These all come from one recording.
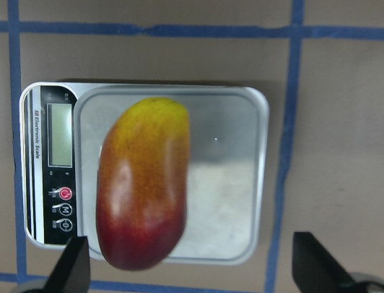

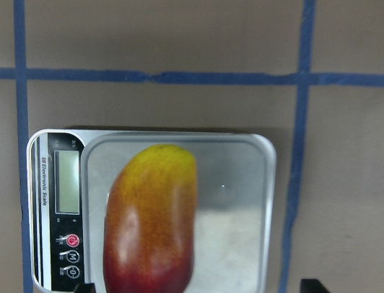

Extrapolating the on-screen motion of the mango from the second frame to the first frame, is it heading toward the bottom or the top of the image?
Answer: the top
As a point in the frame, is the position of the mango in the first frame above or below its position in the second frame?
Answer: above
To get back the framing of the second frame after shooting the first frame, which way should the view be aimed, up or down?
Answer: up
